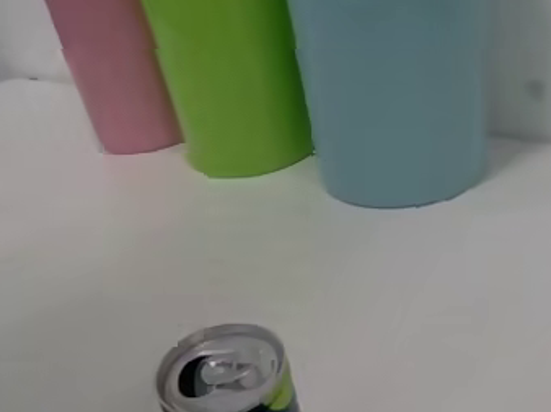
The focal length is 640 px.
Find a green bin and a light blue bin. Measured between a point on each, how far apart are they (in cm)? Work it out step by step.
Green bin: at (219, 13), depth: about 54.5 cm
Light blue bin: at (390, 17), depth: about 44.4 cm
Difference in the image plane: about 13.5 cm
Depth difference = 54.5 - 44.4 = 10.1 cm
Straight-line distance = sqrt(difference in the image plane^2 + depth difference^2) = sqrt(13.5^2 + 10.1^2) = 16.9 cm
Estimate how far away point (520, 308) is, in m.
0.397
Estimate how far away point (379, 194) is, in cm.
52.4
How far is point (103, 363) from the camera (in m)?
0.423
